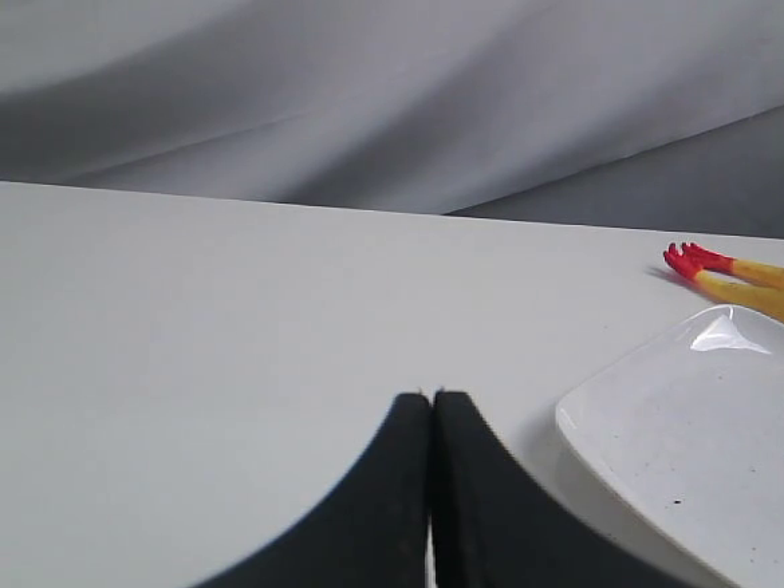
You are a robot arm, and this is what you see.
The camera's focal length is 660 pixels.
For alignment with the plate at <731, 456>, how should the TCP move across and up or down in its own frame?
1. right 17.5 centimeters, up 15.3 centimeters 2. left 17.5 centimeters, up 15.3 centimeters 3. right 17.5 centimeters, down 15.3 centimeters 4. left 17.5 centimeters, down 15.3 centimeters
3.
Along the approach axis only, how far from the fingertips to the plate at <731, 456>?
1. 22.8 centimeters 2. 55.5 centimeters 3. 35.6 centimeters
1.
